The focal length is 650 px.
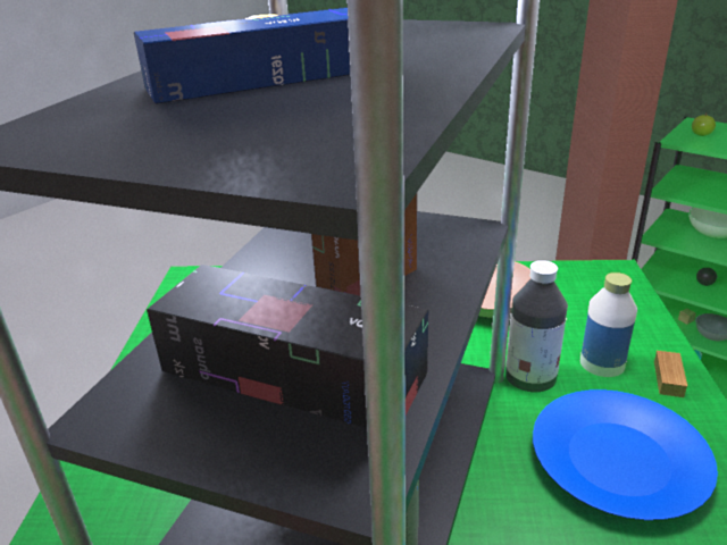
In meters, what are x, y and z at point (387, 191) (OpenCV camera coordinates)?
(0.010, -0.032, 0.256)

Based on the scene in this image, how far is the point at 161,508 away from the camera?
689 mm

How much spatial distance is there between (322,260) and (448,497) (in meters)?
0.29

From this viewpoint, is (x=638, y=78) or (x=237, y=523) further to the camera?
(x=638, y=78)

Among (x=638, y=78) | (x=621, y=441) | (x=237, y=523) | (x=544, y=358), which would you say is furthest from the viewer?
(x=638, y=78)

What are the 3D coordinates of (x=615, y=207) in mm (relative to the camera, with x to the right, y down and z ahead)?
(659, -171, 1694)

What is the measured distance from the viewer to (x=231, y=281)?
523mm

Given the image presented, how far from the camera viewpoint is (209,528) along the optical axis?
2.122ft

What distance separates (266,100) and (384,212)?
199 millimetres

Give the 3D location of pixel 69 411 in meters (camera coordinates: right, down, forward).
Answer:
(-0.221, 0.105, 0.487)

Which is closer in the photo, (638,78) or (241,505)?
(241,505)

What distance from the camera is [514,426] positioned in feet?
2.54

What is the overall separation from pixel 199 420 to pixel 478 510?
1.117ft

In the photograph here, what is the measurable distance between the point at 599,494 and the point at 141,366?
1.557ft

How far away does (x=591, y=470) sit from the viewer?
706 millimetres

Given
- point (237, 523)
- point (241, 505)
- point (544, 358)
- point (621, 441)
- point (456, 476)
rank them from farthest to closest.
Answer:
point (544, 358) > point (621, 441) > point (456, 476) > point (237, 523) > point (241, 505)

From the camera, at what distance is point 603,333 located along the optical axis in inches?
32.02

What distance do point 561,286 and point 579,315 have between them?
81 millimetres

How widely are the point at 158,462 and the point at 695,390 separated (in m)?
0.67

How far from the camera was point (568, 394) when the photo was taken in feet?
2.59

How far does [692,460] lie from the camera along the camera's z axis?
0.70 meters

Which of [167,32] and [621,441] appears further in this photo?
[621,441]

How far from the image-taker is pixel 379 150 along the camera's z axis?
0.25 metres
